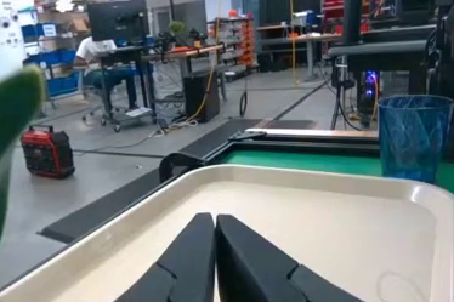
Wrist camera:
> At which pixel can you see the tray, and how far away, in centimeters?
(334, 212), 48.2 centimeters
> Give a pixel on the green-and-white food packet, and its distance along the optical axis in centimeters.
I don't see any green-and-white food packet in this image.
